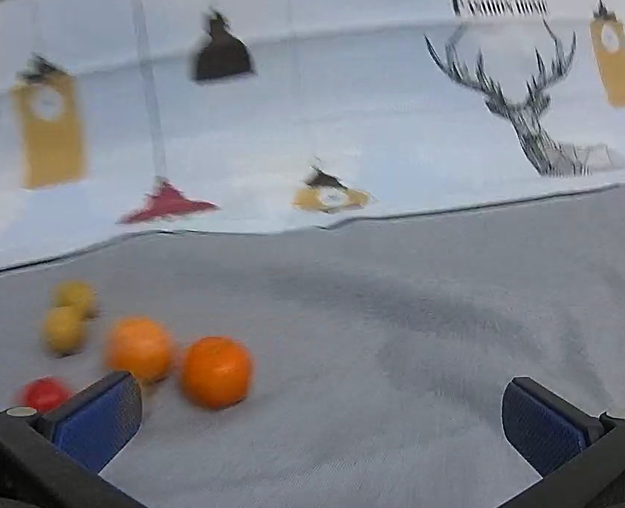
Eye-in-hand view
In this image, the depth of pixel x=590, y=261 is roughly 36.3 cm.
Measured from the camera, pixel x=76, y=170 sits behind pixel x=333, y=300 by 12.6 cm.
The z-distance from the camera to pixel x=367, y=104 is 50.8 cm.
